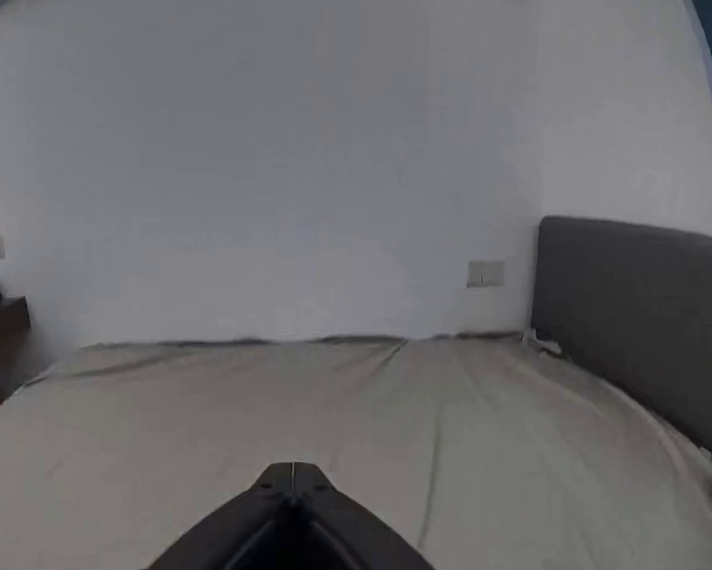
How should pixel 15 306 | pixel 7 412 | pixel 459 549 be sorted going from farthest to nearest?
pixel 15 306, pixel 7 412, pixel 459 549

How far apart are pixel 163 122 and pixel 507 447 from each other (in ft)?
4.760

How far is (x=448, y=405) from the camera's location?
84.8 centimetres

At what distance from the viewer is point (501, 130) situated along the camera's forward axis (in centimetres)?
126.1

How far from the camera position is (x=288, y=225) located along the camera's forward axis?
1.200 m

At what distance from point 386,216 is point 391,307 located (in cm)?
34.7

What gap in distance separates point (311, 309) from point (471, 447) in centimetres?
78.4

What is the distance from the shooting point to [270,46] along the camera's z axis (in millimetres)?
1049

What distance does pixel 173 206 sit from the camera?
1108mm

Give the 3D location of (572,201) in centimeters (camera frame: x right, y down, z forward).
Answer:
(87.7, -34.5, 120.5)

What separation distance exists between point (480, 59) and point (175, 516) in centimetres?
173.0

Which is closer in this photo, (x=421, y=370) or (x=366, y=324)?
(x=421, y=370)

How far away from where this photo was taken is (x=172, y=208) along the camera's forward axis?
110.9cm

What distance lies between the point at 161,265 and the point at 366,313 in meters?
0.809

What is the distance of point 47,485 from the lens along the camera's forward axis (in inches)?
15.79

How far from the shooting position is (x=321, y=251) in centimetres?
124.1

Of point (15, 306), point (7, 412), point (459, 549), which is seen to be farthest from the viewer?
point (15, 306)

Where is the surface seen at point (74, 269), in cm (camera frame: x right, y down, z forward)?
(-112.6, -9.4, 106.8)

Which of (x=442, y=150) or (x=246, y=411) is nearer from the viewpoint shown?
(x=246, y=411)

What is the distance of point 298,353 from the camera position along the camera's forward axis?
1.169 m

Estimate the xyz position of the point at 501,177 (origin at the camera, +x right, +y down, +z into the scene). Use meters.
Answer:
(0.602, -0.439, 1.299)

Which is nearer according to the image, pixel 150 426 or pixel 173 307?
pixel 150 426

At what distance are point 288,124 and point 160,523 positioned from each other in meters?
1.211
